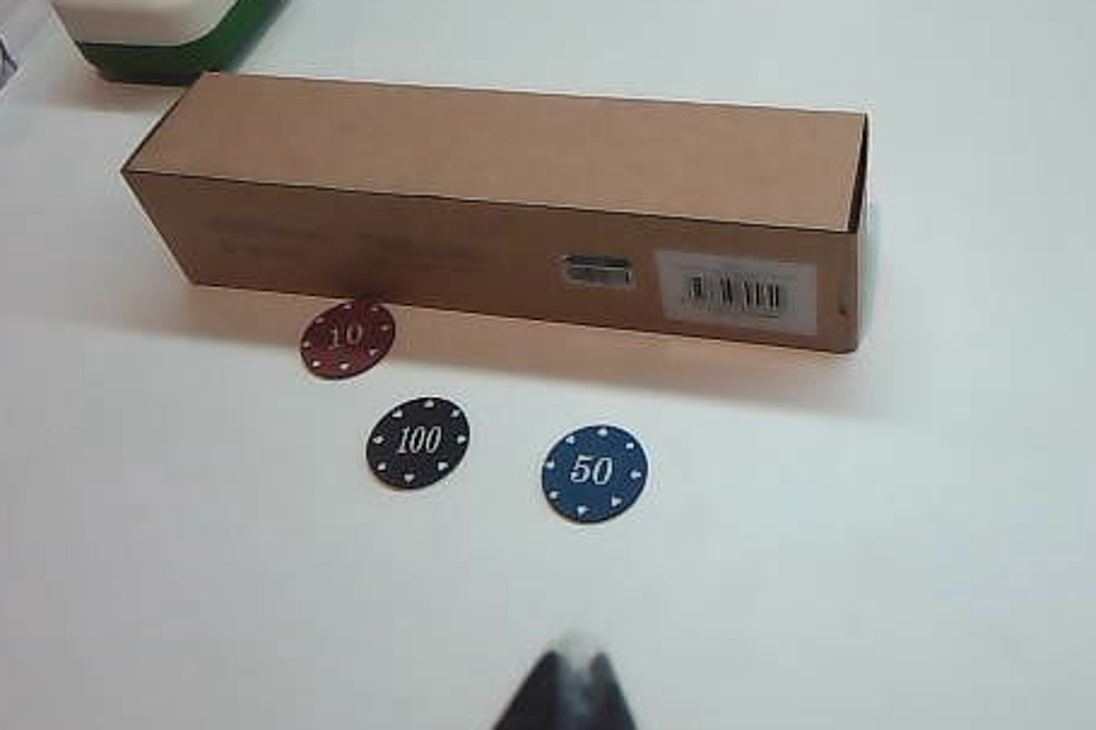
[request] What's the depth to the black chip @ (417, 444) in centimeters? Number only.
[reply] 41.2
[request] Tell me the width of the blue chip @ (591, 475) in the real world. [centimeters] Number only.
[reply] 3.9
[request] Jaw opening for the red chip @ (350, 340) in centimeters? Number only.
[reply] 4.0
[request] Quick check: width of the black chip @ (417, 444) in centimeters? Number only.
[reply] 3.9
[request] Report the depth value at the blue chip @ (591, 475). [centimeters] Number only.
[reply] 39.4
[request] Please tell me the depth of the red chip @ (350, 340) as seen from the camera. [centimeters] Number only.
[reply] 45.0
